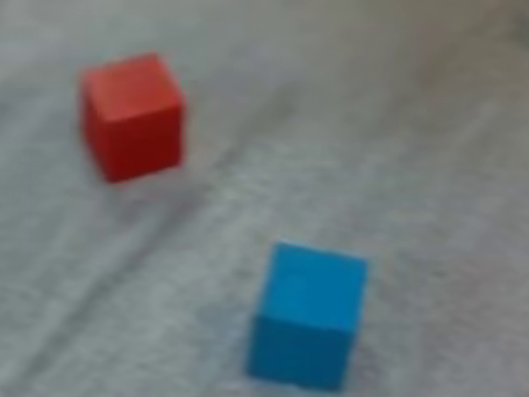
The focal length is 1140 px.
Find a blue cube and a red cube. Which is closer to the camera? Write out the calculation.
Blue cube: pixel (309, 315), depth ≈ 45.9 cm
Red cube: pixel (135, 109), depth ≈ 54.4 cm
Depths: 45.9 < 54.4
Closer to the camera: blue cube
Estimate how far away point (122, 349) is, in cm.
49.5
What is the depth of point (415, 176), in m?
0.57
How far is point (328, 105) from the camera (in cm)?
61.3
